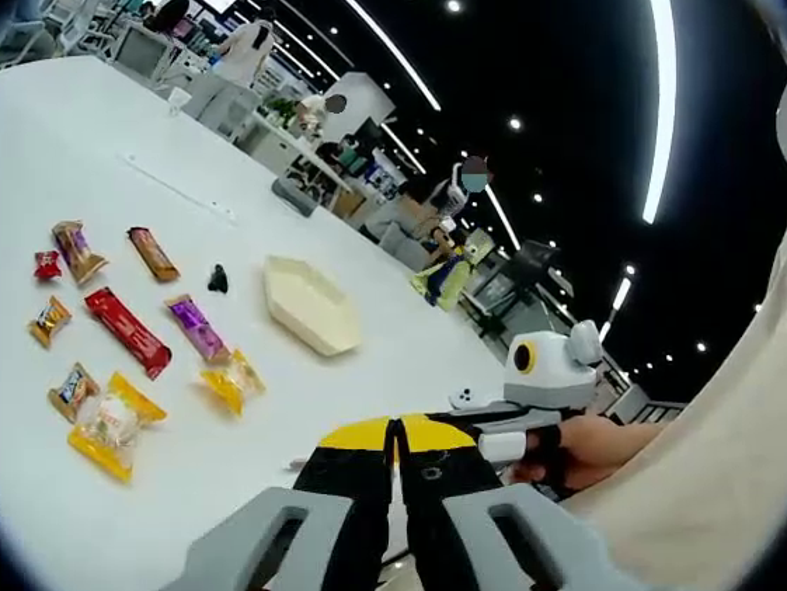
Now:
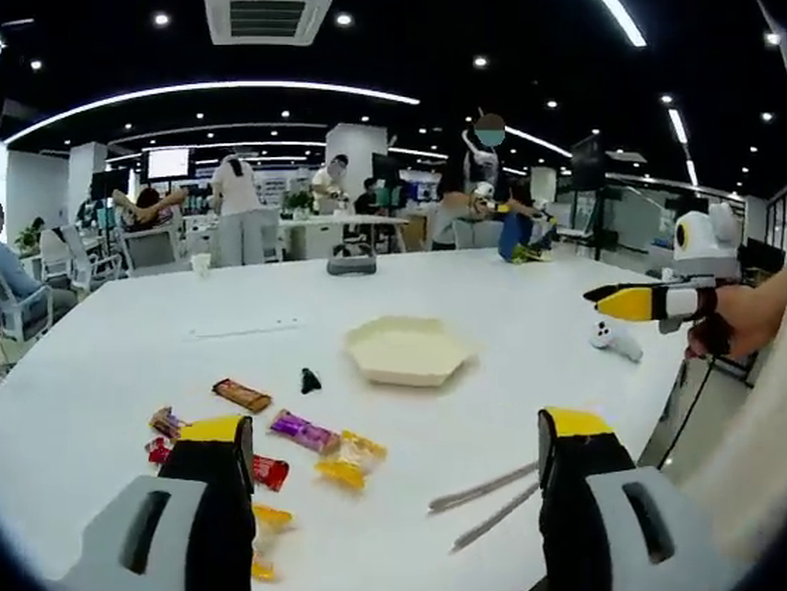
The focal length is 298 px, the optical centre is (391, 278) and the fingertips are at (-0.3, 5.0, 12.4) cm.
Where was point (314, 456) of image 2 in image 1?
[200, 361]
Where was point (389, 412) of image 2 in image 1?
[277, 354]
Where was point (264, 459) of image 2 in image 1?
[152, 337]
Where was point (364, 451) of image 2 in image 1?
[248, 380]
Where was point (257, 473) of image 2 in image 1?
[138, 348]
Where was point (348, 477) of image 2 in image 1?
[229, 399]
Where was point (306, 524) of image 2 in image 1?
[173, 428]
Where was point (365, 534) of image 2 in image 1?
[227, 464]
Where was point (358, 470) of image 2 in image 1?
[239, 396]
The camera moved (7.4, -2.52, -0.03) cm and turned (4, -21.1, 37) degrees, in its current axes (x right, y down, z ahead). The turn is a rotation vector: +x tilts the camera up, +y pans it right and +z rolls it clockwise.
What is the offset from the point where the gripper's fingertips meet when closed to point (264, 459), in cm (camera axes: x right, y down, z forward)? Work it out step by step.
Same point in image 1: (152, 337)
Lens distortion: large, but it mostly cancels out here
With the camera's turn undone = (152, 337) rotated by (-4, 21.1, -37) degrees = (360, 431)
Shift in x = 360 − 264 = 96 px
Pixels from centre = 360 − 391 = -31 px
Depth = (focal length × move right − pixels from centre × move ahead) ÷ shift = (298 × 7.4 − (-31) × (-0.03)) ÷ 96 = (2205.2 − 0.93) ÷ 96 = 2204.27 ÷ 96 = 23.0 cm
Right of the camera ≈ -12.3 cm
Down from the camera ≈ 17.5 cm
Offset = (right, down, depth) − fingertips = (-12.3, 17.5, 23.0) − (-0.3, 5.0, 12.4) = (-12.0, 12.5, 10.6) cm
Between the fingers? no
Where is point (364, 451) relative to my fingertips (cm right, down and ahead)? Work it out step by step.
Same point in image 1: (248, 380)
Lens distortion: large, but it mostly cancels out here
With the camera's turn undone = (248, 380) rotated by (-4, 21.1, -37) degrees = (449, 427)
Shift in x = 449 − 364 = 85 px
Pixels from centre = 449 − 391 = 58 px
Depth = (focal length × move right − pixels from centre × move ahead) ÷ shift = (298 × 7.4 − 58 × (-0.03)) ÷ 85 = (2205.2 − (-1.74)) ÷ 85 = 2206.94 ÷ 85 = 26.0 cm
Right of the camera ≈ -2.7 cm
Down from the camera ≈ 17.2 cm
Offset = (right, down, depth) − fingertips = (-2.7, 17.2, 26.0) − (-0.3, 5.0, 12.4) = (-2.4, 12.2, 13.6) cm
Between the fingers? no
